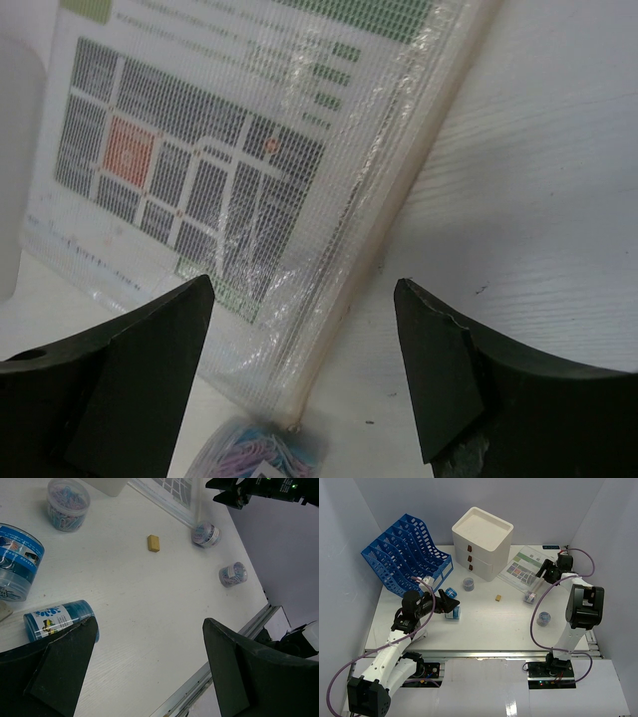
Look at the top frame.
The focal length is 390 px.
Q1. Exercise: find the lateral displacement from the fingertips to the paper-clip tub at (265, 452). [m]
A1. 0.020 m to the left

